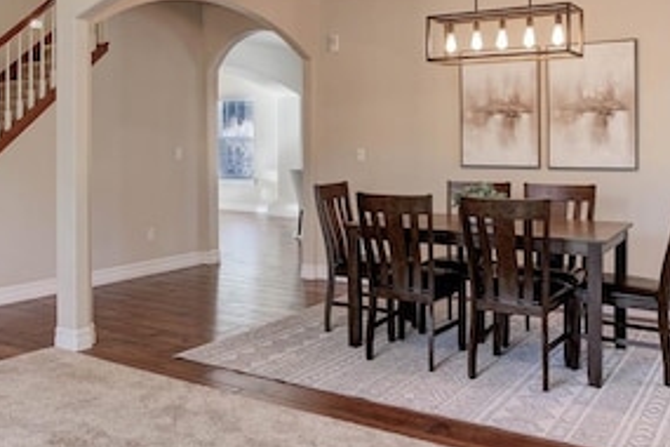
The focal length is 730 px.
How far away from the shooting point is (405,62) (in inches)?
265

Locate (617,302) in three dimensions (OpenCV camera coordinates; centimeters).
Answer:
(158, 42, 437)

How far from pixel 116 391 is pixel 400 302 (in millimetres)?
1933

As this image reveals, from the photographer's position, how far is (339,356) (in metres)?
4.68

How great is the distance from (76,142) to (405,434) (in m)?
2.69

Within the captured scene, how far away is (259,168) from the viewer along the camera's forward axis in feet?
46.4

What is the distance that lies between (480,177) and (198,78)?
3.41 metres

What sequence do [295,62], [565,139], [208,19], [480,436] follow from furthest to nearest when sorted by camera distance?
[295,62], [208,19], [565,139], [480,436]

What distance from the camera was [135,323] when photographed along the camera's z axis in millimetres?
5430

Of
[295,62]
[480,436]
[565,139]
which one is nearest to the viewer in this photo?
[480,436]

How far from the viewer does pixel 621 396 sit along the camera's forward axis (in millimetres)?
4057

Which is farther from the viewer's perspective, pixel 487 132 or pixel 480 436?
pixel 487 132

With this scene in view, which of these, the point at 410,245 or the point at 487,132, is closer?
the point at 410,245

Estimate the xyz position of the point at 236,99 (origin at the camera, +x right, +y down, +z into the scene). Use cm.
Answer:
(-200, -249, 1433)

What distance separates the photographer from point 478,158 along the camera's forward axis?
6478 mm

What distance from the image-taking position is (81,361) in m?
4.48

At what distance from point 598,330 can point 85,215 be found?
315 centimetres

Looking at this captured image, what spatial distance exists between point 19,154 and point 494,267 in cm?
398

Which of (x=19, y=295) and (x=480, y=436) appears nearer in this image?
(x=480, y=436)

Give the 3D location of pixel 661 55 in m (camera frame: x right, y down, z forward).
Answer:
(2.49, -1.31, 5.67)

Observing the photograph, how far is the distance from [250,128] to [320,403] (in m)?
10.9

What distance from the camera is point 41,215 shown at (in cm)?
619

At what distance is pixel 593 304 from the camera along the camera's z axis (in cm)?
418
